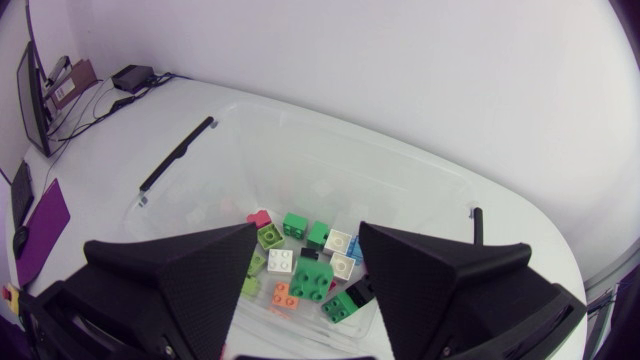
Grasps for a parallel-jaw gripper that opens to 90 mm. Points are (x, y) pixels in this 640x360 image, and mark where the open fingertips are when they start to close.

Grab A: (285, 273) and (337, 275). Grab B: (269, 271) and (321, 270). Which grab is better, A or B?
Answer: A

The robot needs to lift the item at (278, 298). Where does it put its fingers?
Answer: [[284, 269], [332, 301]]

